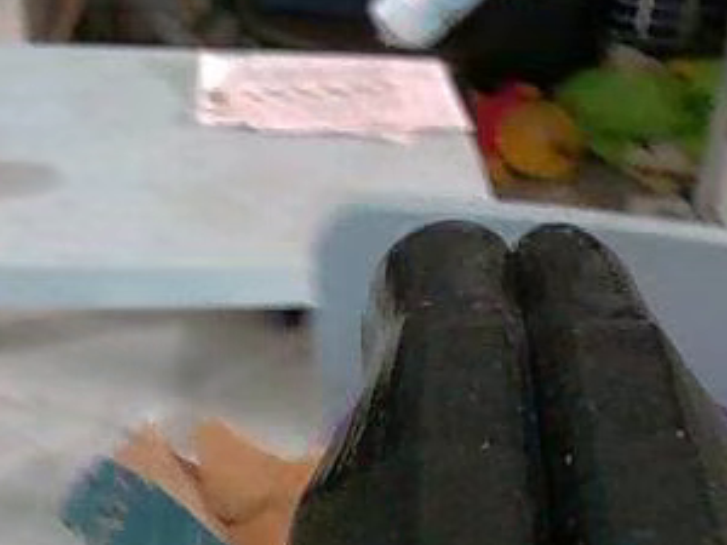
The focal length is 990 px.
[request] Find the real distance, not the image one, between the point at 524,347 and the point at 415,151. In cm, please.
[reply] 97.8 cm.
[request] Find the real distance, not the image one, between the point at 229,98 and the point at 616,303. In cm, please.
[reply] 107.8 cm.
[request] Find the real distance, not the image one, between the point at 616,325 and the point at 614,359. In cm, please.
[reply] 0.5 cm.
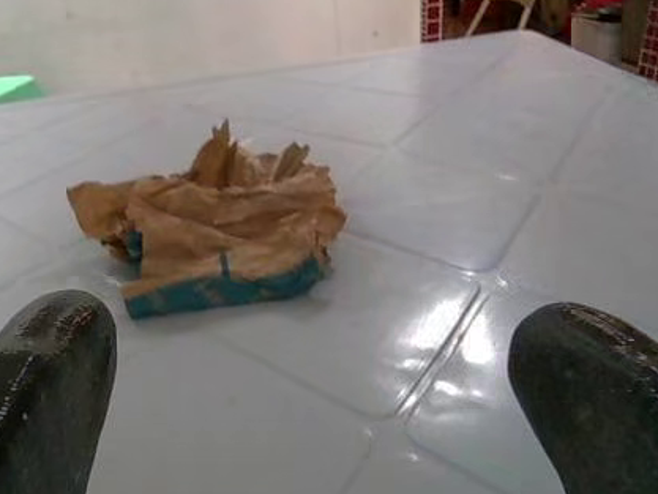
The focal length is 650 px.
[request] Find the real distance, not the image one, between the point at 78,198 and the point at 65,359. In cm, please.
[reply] 29.4 cm.
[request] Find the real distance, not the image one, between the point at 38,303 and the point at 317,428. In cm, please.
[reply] 14.9 cm.
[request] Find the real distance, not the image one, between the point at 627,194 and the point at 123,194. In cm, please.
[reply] 28.1 cm.
